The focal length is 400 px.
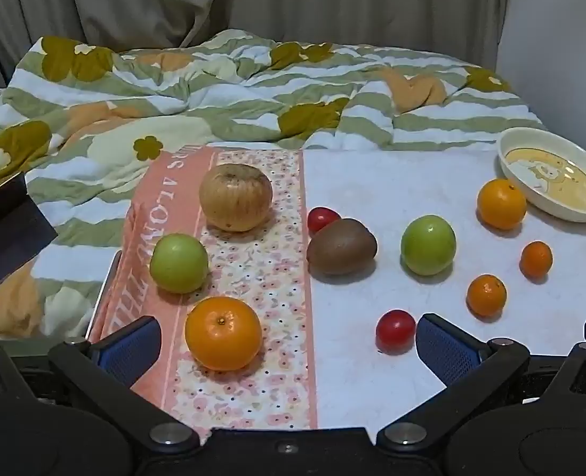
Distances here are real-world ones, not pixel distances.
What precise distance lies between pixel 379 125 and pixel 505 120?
404 millimetres

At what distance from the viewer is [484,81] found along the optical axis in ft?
3.71

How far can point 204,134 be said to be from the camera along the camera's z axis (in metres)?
0.85

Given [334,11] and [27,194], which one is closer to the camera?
[27,194]

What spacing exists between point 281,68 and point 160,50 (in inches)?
20.09

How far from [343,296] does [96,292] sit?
1.454 ft

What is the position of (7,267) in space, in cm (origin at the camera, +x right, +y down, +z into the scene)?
(-54.1, 6.0, 61.6)

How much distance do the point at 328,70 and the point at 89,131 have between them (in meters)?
0.73

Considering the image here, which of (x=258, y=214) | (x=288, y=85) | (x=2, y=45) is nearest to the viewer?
(x=258, y=214)

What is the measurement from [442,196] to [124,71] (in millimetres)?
953

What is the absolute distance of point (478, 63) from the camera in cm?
143.0

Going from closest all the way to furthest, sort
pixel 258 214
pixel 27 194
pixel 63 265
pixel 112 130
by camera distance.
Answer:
1. pixel 258 214
2. pixel 63 265
3. pixel 27 194
4. pixel 112 130

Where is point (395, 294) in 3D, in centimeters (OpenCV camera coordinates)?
(9.2, 5.1, 35.0)

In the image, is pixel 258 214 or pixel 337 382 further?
pixel 258 214

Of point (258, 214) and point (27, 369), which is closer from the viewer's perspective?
point (27, 369)

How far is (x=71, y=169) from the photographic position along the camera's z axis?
2.523 feet

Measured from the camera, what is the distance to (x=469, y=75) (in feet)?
3.75

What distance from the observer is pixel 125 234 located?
0.36 m

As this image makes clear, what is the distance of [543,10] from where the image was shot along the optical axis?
0.99 m

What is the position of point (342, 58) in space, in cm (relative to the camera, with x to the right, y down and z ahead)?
(16.1, -58.4, 120.3)

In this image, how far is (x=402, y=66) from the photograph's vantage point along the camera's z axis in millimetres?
1210

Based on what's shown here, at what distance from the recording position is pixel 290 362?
0.991 ft

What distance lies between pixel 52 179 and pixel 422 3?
4.795 feet
